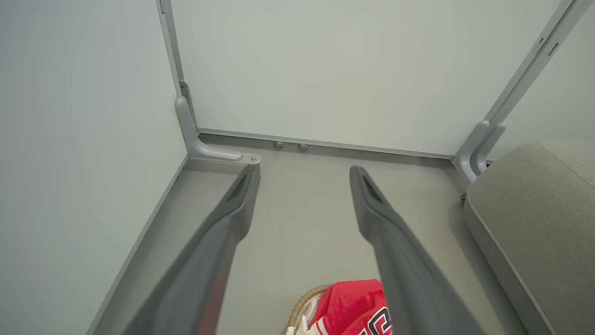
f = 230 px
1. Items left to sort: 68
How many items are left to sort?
68 items.
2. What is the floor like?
It is a plain, smooth grey floor.
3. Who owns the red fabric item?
The photo can't show who owns it.
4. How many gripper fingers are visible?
Two.
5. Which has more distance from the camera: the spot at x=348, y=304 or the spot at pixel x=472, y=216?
The spot at pixel x=472, y=216.
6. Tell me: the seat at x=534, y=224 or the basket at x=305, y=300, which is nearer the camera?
The basket.
